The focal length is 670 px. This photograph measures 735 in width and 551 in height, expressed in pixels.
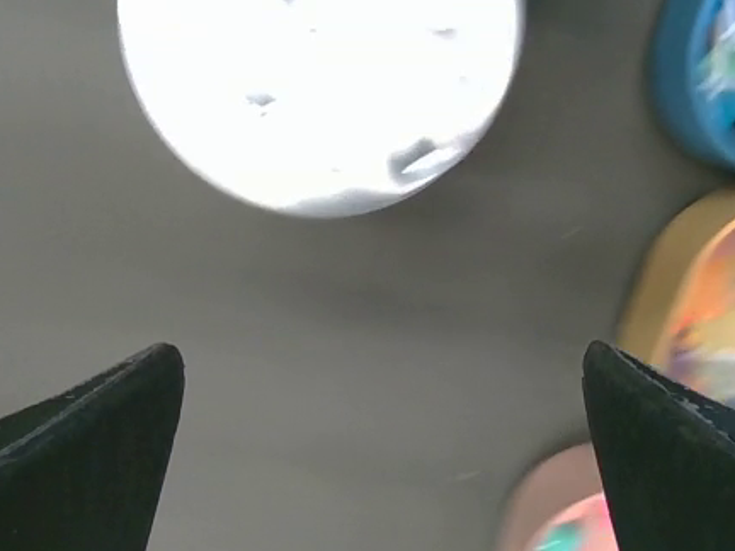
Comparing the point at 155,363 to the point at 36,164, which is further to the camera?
the point at 36,164

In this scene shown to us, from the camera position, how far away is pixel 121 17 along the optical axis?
0.141m

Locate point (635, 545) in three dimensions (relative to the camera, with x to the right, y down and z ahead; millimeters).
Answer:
(48, 49, 117)

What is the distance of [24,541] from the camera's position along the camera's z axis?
0.286ft

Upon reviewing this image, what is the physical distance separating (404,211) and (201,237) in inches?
3.01

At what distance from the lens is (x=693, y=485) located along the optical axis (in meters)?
0.095

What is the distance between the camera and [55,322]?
0.262 metres

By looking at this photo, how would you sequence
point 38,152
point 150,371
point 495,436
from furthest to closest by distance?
point 495,436 > point 38,152 > point 150,371

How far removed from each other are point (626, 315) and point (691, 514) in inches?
6.54

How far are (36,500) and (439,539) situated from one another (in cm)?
22.2

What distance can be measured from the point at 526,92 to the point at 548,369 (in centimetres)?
10.8

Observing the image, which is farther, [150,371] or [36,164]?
[36,164]

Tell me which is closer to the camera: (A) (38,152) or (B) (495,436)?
(A) (38,152)

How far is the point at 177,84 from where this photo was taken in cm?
14.4

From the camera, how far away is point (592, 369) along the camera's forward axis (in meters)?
0.145

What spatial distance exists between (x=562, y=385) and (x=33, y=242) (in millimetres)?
211

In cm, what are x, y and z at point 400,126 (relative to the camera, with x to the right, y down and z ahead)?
(0.7, -3.2, 14.5)

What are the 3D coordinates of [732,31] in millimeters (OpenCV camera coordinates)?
(124, -83, 219)

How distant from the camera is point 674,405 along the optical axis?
0.110 m

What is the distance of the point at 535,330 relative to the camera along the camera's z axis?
0.849ft

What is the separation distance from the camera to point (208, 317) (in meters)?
0.260

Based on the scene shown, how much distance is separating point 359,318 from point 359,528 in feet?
0.303

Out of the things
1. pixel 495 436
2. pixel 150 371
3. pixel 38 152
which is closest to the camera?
pixel 150 371
